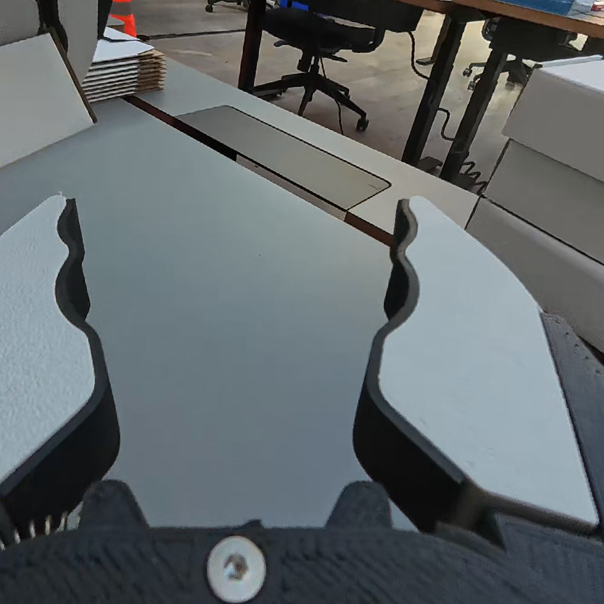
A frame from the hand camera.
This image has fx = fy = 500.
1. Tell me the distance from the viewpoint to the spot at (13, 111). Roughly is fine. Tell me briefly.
The camera is 0.21 m from the spot at (13, 111).
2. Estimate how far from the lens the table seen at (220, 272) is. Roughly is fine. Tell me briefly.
0.36 m or so.
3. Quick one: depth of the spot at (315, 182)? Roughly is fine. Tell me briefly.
It's roughly 0.50 m from the lens.
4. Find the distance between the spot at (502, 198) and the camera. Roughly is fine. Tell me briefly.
It's 0.42 m away.
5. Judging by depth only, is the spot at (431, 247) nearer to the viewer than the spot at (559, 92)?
Yes
